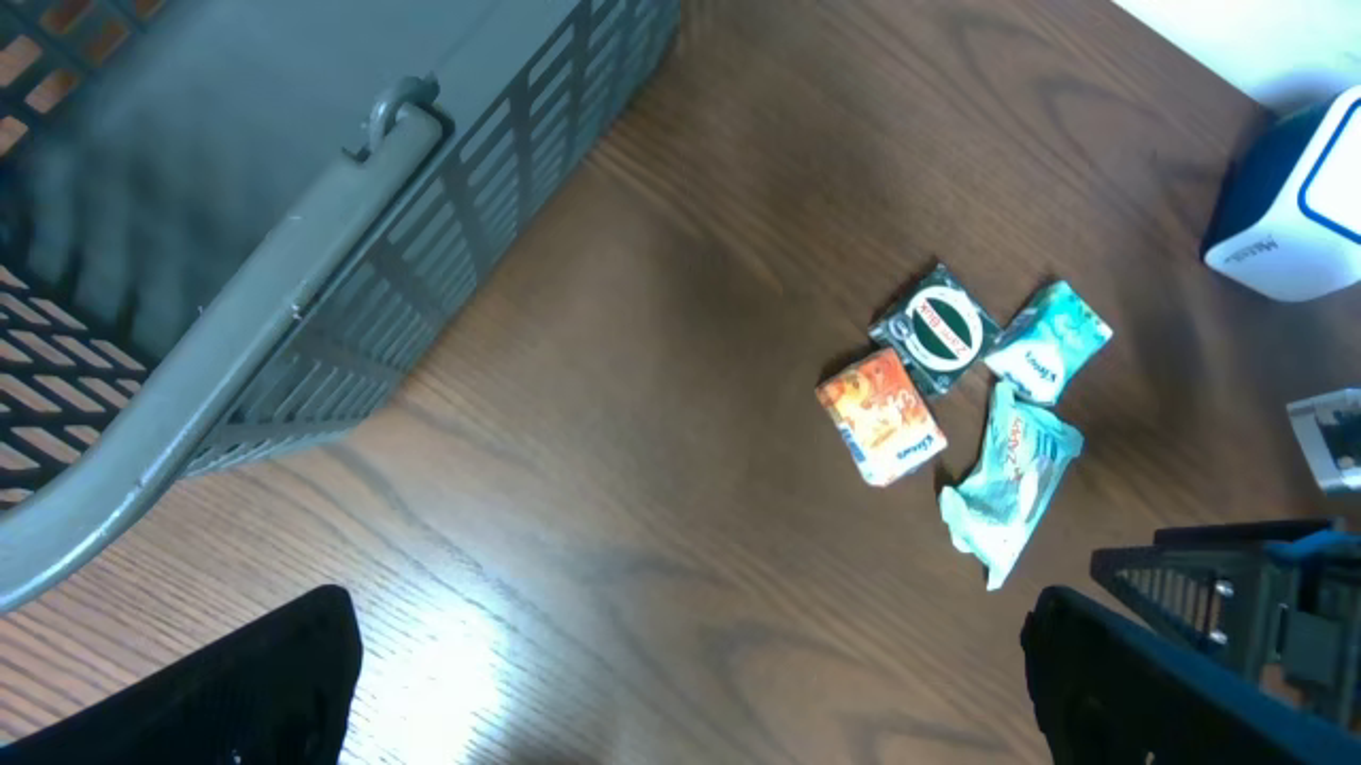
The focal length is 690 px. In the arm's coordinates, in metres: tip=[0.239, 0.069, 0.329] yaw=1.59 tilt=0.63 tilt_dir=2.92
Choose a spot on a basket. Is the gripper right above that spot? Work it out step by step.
Basket: pixel (224, 317)
Going straight down, the gripper lands at: (588, 517)
Error right in the image ≈ -0.089 m
Error up in the image ≈ 0.054 m
Image right, in the arm's axes = (cos(yaw), sin(yaw)) = (cos(1.59), sin(1.59)) = (-0.019, 1.000)
Image up, in the arm's axes = (-sin(yaw), cos(yaw)) = (-1.000, -0.019)
Move = error right * image right + error up * image up = -0.089 * (-0.019, 1.000) + 0.054 * (-1.000, -0.019) = (-0.052, -0.090) m
Goal = tip + move = (0.239, 0.069) + (-0.052, -0.090) = (0.187, -0.021) m
Length of the move = sqrt((-0.052)^2 + (-0.090)^2) = 0.104 m
Lined up (within 0.02 m)? 0.104 >= 0.02, so no
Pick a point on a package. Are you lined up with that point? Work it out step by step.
Package: pixel (994, 506)
Going straight down, the gripper lands at: (588, 517)
Error right in the image ≈ 0.255 m
Error up in the image ≈ 0.008 m
Image right, in the arm's axes = (cos(yaw), sin(yaw)) = (cos(1.59), sin(1.59)) = (-0.019, 1.000)
Image up, in the arm's axes = (-sin(yaw), cos(yaw)) = (-1.000, -0.019)
Move = error right * image right + error up * image up = 0.255 * (-0.019, 1.000) + 0.008 * (-1.000, -0.019) = (-0.013, 0.255) m
Goal = tip + move = (0.239, 0.069) + (-0.013, 0.255) = (0.226, 0.324) m
Length of the move = sqrt((-0.013)^2 + 0.255^2) = 0.255 m
Lined up (within 0.02 m)? 0.255 >= 0.02, so no
